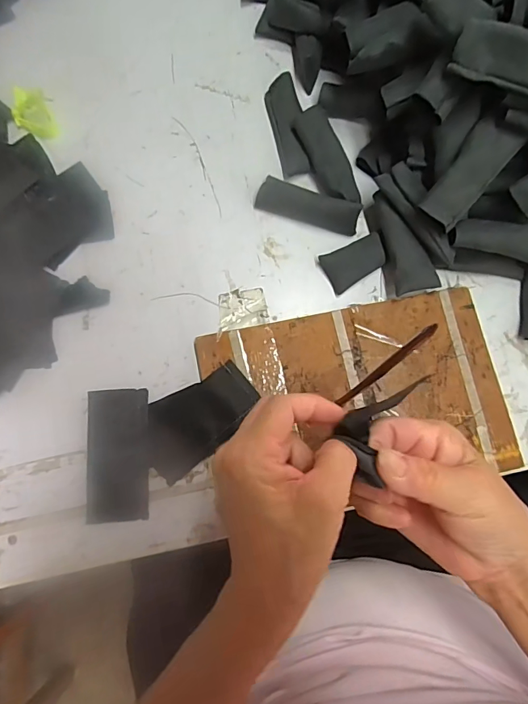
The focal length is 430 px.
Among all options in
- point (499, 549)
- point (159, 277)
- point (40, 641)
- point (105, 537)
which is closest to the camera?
point (499, 549)

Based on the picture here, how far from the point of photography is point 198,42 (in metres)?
0.502

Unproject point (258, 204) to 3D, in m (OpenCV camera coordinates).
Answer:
(-0.006, -0.154, 0.453)

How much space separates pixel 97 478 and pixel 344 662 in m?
0.246

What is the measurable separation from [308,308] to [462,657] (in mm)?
303

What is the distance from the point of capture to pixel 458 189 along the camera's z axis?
0.375 meters

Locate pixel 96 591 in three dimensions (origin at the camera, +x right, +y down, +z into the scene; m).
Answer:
(-0.432, 0.616, 1.119)

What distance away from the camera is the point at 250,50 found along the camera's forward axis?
1.637 feet

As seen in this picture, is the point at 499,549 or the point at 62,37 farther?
the point at 62,37

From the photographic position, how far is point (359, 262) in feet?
1.434

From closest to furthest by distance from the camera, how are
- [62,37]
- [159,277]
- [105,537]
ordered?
1. [105,537]
2. [159,277]
3. [62,37]

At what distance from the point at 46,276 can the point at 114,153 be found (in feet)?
0.502

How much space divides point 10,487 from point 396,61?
0.518 m

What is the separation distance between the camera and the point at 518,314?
1.437 feet

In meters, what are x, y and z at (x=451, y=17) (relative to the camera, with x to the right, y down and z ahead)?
(0.146, -0.261, 0.340)

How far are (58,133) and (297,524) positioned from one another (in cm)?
47.1

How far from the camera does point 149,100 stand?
48.0cm

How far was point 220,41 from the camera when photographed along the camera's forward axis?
19.75 inches

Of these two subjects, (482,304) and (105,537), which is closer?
(105,537)

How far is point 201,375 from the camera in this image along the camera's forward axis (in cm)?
40.6

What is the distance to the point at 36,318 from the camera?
415 millimetres

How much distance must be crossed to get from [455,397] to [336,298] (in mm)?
146

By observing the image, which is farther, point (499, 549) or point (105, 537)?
point (105, 537)
